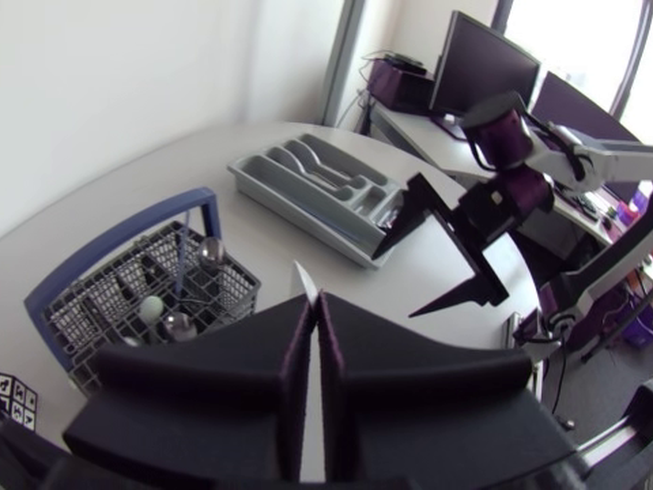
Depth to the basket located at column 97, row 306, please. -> Maybe 24.8 cm.
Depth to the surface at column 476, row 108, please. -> Maybe 26.9 cm.
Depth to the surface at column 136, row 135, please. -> Maybe 60.8 cm.
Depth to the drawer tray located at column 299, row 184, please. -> Maybe 61.4 cm.
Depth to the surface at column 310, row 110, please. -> Maybe 134.6 cm.
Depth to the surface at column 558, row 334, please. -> Maybe 38.5 cm.
